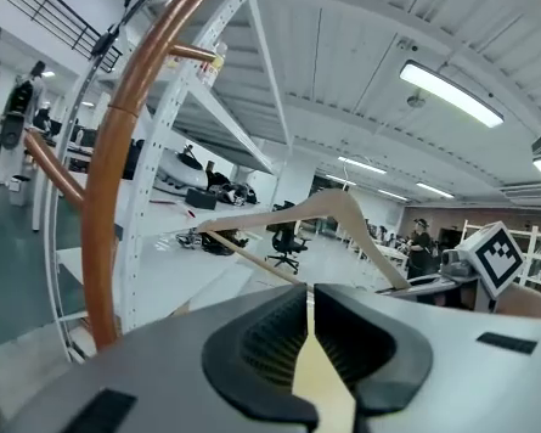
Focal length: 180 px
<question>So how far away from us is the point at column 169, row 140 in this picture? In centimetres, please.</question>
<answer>Roughly 366.6cm.</answer>
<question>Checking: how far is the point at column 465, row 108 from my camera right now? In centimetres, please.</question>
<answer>Roughly 94.8cm.</answer>
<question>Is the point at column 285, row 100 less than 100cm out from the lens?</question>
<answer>Nope.</answer>
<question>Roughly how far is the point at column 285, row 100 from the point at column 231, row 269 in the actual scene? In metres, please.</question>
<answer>Roughly 2.791m.</answer>
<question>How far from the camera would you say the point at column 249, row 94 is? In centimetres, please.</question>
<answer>Roughly 121.9cm.</answer>
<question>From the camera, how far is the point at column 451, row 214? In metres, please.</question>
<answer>Roughly 3.290m.</answer>
